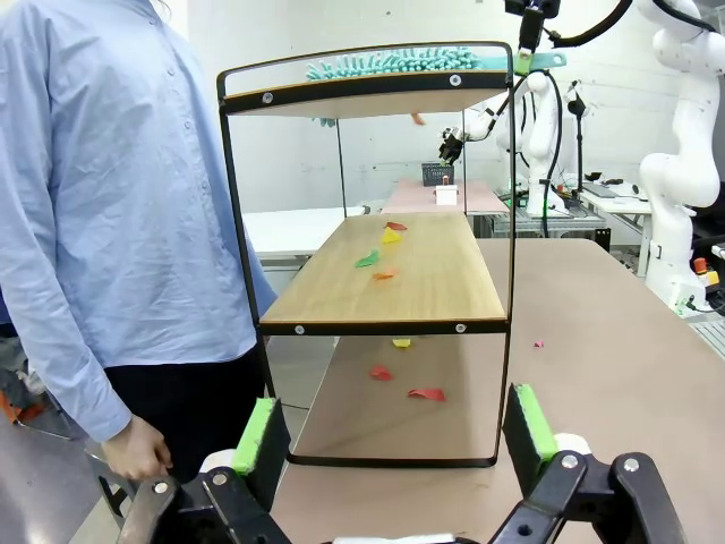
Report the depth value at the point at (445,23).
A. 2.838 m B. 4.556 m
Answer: A
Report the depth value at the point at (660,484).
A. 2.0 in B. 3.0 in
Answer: B
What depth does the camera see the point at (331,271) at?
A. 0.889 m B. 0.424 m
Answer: B
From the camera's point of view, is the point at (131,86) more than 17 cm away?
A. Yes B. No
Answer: A
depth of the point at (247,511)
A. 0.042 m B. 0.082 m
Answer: B
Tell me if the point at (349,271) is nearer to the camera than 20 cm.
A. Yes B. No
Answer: B
